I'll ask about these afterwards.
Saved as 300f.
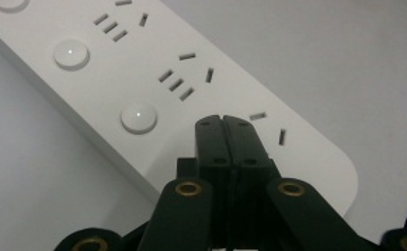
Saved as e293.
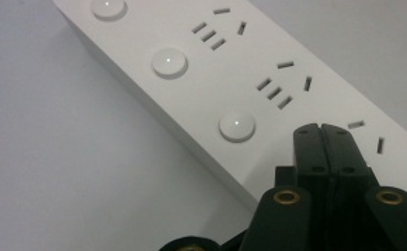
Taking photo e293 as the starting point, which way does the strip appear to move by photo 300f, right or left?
left

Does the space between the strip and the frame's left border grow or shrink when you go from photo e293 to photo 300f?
shrink

